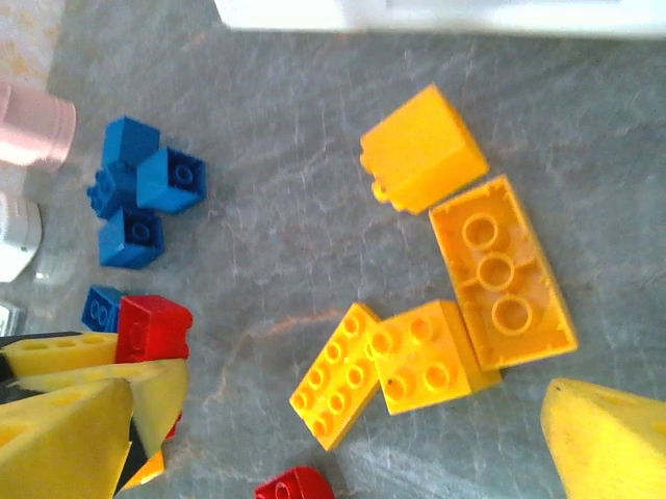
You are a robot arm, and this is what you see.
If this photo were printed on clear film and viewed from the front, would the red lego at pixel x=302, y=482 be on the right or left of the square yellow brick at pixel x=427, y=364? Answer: left
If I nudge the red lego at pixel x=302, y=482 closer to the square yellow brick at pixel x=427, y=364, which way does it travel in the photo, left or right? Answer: right
